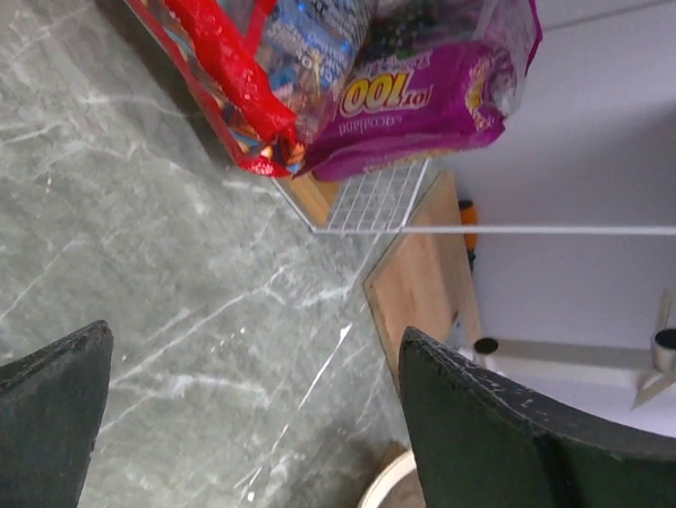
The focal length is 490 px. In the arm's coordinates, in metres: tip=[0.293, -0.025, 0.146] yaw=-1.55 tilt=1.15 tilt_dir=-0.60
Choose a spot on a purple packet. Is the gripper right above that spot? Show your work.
Purple packet: at (434, 85)
Going straight down, the gripper lands at: (34, 300)
Gap right in the image: about 0.170 m
Gap up in the image: about 0.121 m
Image right, in the arm's axes = (cos(yaw), sin(yaw)) = (cos(-1.55), sin(-1.55)) = (0.021, -1.000)
Image up, in the arm's axes = (-sin(yaw), cos(yaw)) = (1.000, 0.021)
Move = gap right * image right + gap up * image up = 0.170 * (0.021, -1.000) + 0.121 * (1.000, 0.021) = (0.125, -0.167) m
Target = tip + move = (0.293, -0.025) + (0.125, -0.167) = (0.418, -0.192) m
Length of the move = sqrt(0.125^2 + (-0.167)^2) = 0.209 m
Lined up (within 0.02 m)? 0.209 >= 0.02, so no
